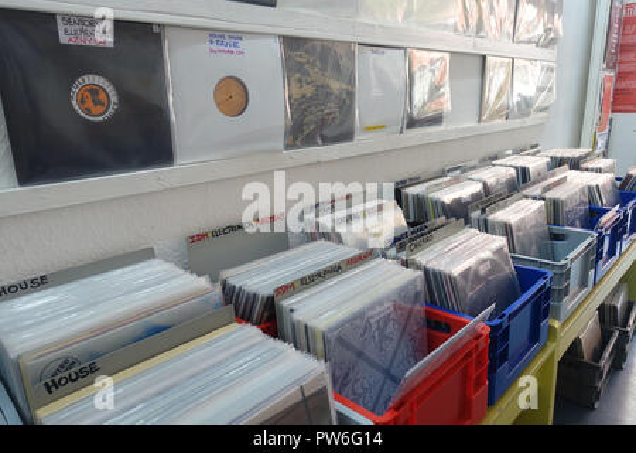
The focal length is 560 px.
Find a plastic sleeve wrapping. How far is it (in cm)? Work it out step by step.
Pixel: (318, 92)
Endpoints: (318, 40), (320, 145)
Size in pixels = sqrt((320 - 318)^2 + (145 - 40)^2) = 105 px
Actual size: about 30.0 cm
Distance = focal length * actual size / size in pixels = 560 * 30.0 / 105 = 160.0 cm
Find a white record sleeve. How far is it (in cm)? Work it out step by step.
Pixel: (225, 94)
Endpoints: (211, 31), (238, 156)
Size in pixels = sqrt((238 - 211)^2 + (156 - 31)^2) = 128 px
Actual size: about 31.5 cm
Distance = focal length * actual size / size in pixels = 560 * 31.5 / 128 = 137.8 cm
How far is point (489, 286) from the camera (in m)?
1.433
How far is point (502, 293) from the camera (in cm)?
148.3
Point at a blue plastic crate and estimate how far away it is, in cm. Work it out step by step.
Pixel: (519, 331)
Endpoints: (489, 405), (542, 271)
Size in pixels = sqrt((542 - 489)^2 + (405 - 271)^2) = 144 px
Actual size: about 35.4 cm
Distance = focal length * actual size / size in pixels = 560 * 35.4 / 144 = 137.7 cm
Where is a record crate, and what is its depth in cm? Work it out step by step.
Pixel: (441, 385)
Endpoints: (345, 423), (488, 343)
Size in pixels = sqrt((488 - 345)^2 + (423 - 343)^2) = 164 px
Actual size: about 33.4 cm
Distance = focal length * actual size / size in pixels = 560 * 33.4 / 164 = 114.0 cm
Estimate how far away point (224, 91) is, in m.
1.392
